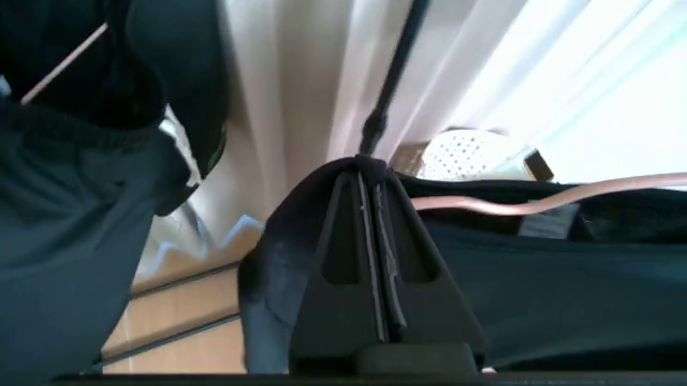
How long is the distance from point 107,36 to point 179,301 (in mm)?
1016

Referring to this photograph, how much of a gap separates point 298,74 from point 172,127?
0.386 metres

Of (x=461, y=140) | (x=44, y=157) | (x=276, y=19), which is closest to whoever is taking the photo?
(x=44, y=157)

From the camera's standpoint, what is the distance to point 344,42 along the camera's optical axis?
0.618 metres

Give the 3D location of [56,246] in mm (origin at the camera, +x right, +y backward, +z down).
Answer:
(-252, -307, 47)

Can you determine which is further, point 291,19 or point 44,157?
point 291,19

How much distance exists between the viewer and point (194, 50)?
1.295 feet

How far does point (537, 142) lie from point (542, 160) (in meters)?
0.136

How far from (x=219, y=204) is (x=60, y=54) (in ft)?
2.423

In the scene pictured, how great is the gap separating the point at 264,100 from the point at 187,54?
29.2 centimetres

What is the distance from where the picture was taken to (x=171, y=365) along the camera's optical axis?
3.448 feet

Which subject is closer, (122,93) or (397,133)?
(122,93)

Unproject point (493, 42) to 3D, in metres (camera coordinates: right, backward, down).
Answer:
(0.318, -0.723, -0.315)

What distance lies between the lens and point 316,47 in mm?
623

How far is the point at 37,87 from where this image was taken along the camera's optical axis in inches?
11.34

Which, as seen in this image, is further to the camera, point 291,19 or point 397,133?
point 397,133

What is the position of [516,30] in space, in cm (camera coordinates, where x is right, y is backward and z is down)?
(36.2, -71.2, -33.5)

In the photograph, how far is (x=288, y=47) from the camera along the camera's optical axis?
614mm

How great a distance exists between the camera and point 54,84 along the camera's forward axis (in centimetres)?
30.2

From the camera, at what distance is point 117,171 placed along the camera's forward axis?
341mm

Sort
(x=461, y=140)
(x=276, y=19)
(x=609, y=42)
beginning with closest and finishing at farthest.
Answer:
1. (x=276, y=19)
2. (x=609, y=42)
3. (x=461, y=140)

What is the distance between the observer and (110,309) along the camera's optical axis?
471 mm

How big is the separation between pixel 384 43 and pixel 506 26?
26.1 cm
